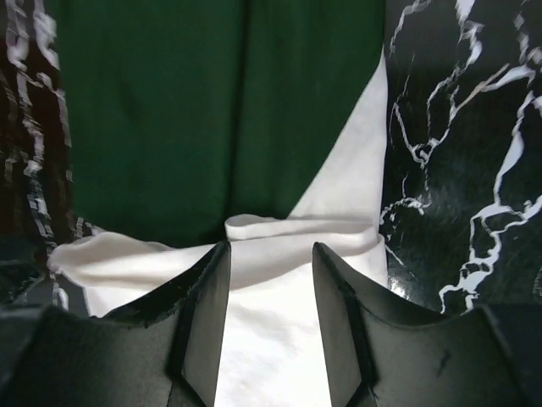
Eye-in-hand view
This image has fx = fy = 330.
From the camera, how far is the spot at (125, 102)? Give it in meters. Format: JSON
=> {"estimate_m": 0.256}
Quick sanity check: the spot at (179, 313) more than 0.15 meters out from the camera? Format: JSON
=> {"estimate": false}
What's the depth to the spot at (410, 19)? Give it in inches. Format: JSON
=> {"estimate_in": 7.4}
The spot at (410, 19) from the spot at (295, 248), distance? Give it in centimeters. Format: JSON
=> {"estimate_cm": 15.1}
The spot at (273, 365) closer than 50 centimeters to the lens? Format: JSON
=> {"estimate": true}
